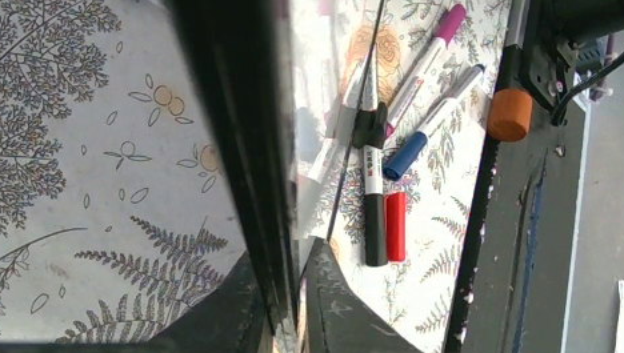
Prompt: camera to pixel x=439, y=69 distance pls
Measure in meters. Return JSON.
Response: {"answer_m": 0.408}

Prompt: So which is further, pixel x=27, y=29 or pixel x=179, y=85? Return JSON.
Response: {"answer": "pixel x=179, y=85"}

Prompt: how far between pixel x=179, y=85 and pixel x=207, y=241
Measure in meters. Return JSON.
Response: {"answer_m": 0.075}

